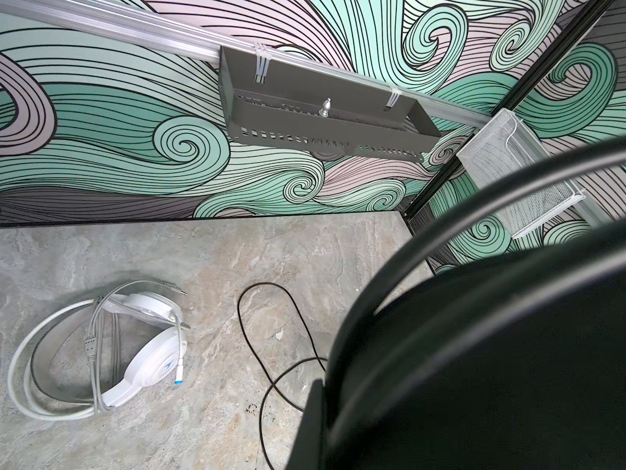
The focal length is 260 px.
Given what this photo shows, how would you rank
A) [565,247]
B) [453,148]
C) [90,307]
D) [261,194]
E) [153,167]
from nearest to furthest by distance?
[565,247], [90,307], [153,167], [261,194], [453,148]

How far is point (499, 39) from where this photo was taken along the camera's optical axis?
21.77 inches

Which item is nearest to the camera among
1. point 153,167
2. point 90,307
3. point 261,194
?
point 90,307

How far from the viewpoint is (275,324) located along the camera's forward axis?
0.601 metres

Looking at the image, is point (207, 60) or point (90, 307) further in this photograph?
point (90, 307)

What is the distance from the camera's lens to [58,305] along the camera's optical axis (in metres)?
0.497

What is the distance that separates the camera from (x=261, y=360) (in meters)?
0.550

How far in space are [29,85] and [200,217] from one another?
1.191ft

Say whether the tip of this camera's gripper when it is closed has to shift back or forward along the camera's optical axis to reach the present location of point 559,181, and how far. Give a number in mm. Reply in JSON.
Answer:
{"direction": "back", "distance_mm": 35}

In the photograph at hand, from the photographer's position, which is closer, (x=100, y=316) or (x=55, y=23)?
(x=55, y=23)

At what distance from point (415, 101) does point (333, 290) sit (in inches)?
18.32

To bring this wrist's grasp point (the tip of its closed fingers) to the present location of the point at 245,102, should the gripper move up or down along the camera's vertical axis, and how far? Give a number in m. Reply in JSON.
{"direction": "up", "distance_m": 0.211}

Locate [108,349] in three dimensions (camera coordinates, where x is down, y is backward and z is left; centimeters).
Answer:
(18.8, -48.4, 35.8)

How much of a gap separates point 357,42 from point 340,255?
1.580 feet

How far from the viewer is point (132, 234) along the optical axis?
2.000 feet

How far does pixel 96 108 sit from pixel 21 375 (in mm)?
407

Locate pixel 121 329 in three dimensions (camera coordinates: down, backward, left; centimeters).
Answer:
(16.3, -50.7, 35.0)

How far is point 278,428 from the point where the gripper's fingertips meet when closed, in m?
0.500

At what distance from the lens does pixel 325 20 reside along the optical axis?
44.1 centimetres

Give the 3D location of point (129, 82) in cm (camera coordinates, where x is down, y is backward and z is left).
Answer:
(-22.3, -43.8, 28.5)

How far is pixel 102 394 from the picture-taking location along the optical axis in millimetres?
405

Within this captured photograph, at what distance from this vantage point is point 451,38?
0.524 m

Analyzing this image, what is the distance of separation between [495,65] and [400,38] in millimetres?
289

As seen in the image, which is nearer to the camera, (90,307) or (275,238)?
(90,307)

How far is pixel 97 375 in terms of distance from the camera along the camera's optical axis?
1.328 ft

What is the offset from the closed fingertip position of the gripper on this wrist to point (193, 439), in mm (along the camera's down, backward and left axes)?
(269, -358, 205)

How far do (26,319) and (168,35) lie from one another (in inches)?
19.28
